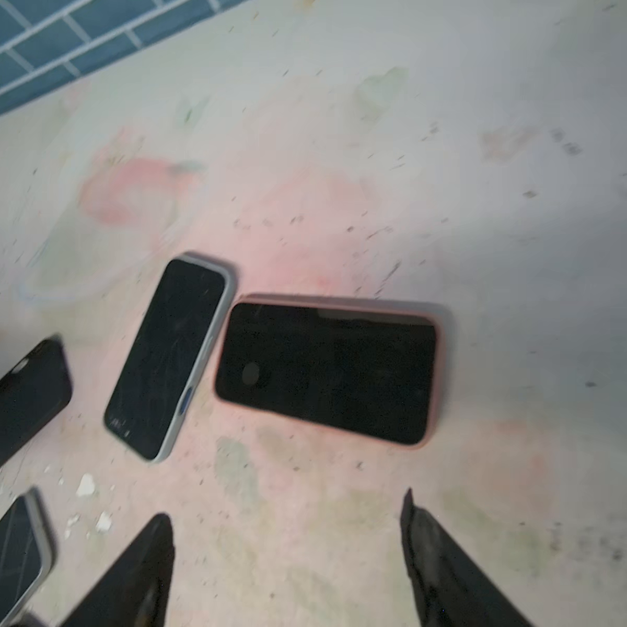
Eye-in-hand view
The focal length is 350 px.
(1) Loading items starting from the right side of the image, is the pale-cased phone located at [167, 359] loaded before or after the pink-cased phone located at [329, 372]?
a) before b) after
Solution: b
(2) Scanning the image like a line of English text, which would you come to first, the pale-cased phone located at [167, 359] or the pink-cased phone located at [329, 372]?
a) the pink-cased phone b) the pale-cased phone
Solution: b
